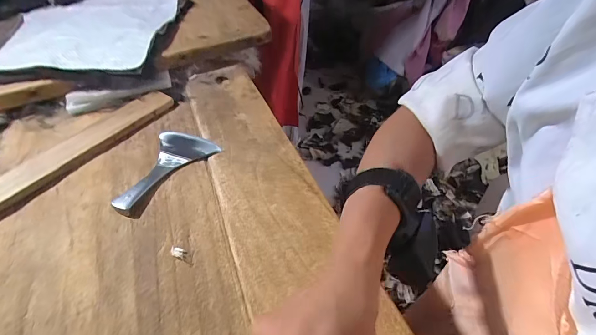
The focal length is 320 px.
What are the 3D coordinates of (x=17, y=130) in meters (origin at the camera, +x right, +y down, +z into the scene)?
(-0.400, -0.053, 0.458)

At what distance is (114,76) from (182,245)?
1.000ft

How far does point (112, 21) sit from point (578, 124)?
2.305 feet

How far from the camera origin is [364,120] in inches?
71.78

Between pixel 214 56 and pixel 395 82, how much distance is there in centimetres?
140.6

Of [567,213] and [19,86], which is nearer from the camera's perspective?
[567,213]

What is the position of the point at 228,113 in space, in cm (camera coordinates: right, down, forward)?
(-10.2, -8.0, 47.1)

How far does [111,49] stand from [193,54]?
0.414ft

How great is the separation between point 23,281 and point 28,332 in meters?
0.06

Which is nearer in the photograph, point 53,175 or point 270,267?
point 270,267

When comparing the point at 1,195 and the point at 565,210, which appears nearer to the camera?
the point at 565,210

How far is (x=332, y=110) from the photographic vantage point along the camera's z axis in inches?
72.64

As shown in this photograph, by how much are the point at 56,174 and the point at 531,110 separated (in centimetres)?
48.3

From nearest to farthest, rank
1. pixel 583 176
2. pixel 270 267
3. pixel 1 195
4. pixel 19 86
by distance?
pixel 583 176
pixel 270 267
pixel 1 195
pixel 19 86

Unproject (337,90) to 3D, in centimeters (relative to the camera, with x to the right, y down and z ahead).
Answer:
(23.6, -46.4, 192.7)

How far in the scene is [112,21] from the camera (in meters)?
0.59

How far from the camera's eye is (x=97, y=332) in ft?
0.89

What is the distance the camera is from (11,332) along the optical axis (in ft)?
0.90

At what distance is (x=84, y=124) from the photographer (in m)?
0.46

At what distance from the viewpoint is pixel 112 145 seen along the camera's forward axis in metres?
0.43

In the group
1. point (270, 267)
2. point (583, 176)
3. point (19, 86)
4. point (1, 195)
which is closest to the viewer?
point (583, 176)

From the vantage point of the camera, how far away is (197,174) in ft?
1.29

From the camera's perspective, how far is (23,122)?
0.47m
